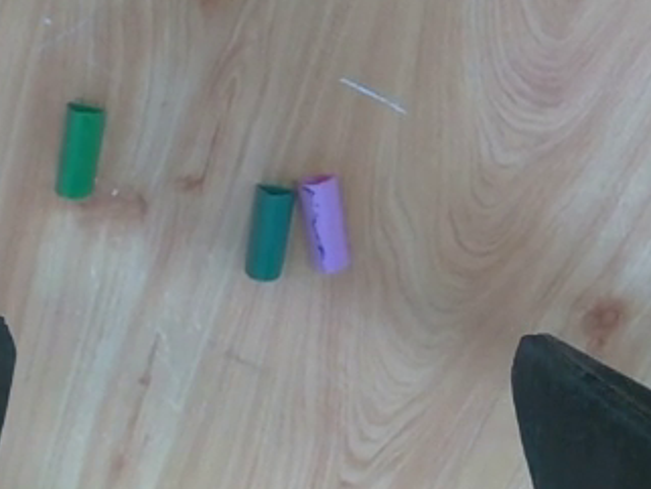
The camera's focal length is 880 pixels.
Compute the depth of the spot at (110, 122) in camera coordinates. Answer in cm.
28.4 centimeters.

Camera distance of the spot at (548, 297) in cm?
29.0 centimeters.

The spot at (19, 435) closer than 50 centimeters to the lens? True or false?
True.

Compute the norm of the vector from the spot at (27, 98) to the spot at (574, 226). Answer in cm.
18.2 centimeters.

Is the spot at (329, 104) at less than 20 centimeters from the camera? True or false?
False.

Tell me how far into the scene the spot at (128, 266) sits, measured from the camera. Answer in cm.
29.9 centimeters.

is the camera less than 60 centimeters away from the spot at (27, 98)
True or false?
True.

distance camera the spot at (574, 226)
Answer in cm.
28.3 centimeters.

